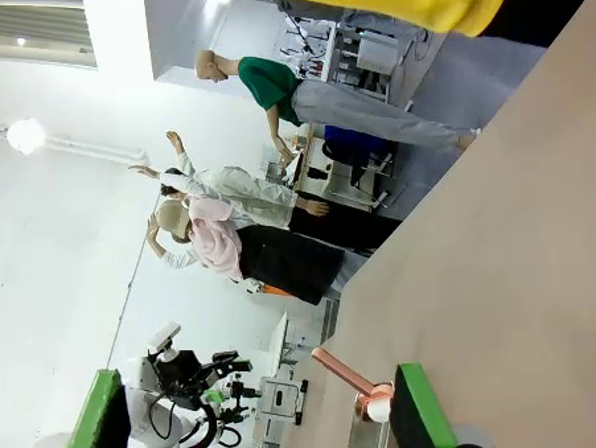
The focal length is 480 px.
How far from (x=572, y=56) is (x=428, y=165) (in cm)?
288.8

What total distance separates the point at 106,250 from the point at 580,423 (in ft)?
14.79

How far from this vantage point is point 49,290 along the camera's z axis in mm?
3982

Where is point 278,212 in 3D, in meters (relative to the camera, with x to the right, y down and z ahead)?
(-0.120, -0.073, 2.933)

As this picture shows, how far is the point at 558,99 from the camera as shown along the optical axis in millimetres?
476

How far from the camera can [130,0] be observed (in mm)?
3123

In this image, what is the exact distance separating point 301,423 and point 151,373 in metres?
1.63

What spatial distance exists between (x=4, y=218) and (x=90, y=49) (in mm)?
1824

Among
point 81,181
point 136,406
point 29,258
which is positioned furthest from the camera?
point 81,181

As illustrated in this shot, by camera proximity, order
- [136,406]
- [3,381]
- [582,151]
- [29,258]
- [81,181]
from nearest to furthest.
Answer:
1. [582,151]
2. [136,406]
3. [3,381]
4. [29,258]
5. [81,181]

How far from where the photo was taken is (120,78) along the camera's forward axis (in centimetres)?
385.6

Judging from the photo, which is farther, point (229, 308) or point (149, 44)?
point (229, 308)

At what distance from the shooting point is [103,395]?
0.11 m

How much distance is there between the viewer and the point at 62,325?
12.842 ft

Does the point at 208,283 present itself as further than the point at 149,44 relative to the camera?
Yes

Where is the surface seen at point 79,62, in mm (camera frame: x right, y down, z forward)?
(-1986, -1523, 3947)

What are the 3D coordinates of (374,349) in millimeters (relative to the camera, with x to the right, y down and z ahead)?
(154, 247, 919)

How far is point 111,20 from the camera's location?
328.9 centimetres

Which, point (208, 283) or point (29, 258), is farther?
point (208, 283)

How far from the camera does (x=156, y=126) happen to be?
169.22 inches

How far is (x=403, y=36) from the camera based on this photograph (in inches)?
169.65

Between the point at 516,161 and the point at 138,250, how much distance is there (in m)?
4.30

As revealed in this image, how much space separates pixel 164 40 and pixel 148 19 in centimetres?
47.1
